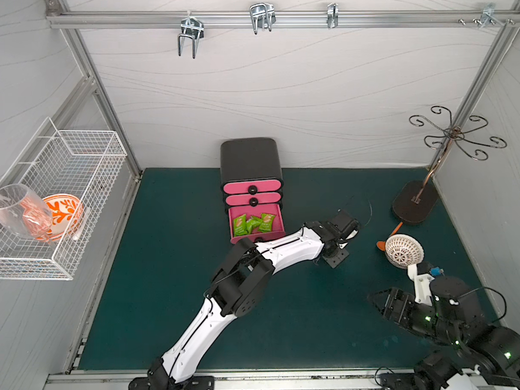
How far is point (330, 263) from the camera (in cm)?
90.1
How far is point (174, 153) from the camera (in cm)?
122.0
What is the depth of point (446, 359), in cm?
67.7
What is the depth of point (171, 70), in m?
0.96
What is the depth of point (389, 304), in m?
0.64
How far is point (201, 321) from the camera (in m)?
0.62
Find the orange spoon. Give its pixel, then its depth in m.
(381, 244), 1.011 m
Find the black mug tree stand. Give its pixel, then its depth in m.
(416, 200), 1.122 m
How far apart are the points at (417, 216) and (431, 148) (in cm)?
33.1
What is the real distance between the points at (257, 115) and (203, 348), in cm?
76.7
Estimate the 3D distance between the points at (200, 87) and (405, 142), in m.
0.78
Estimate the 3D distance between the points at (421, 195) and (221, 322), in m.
0.83
